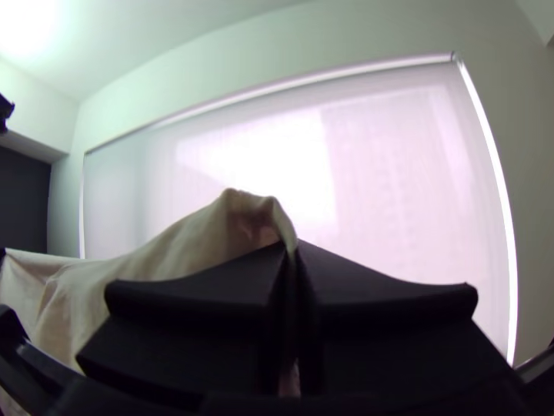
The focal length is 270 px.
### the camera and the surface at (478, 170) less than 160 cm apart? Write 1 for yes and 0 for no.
1

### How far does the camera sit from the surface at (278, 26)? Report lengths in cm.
93.2 cm

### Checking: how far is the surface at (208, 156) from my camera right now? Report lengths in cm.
93.7 cm

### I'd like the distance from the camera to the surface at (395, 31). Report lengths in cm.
76.5 cm

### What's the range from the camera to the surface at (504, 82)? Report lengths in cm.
61.4 cm

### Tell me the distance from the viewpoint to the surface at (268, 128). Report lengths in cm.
87.4 cm

